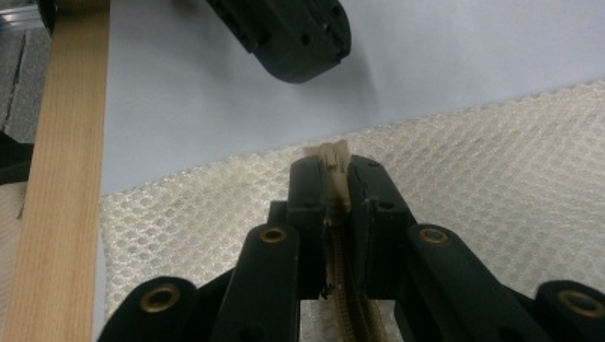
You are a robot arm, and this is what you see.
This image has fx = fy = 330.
point column 237, row 106 distance from the tan zipper tape at column 332, row 152 (centimeters) = 5.6
extra camera distance point column 23, row 300 compared to the tan zipper tape at column 332, row 152 (centimeters) = 3.2
camera depth of point column 598, row 21 (centimeters) = 13.6
point column 571, row 235 distance to camera (centimeters) = 10.4
point column 237, row 106 depth (centimeters) = 13.7
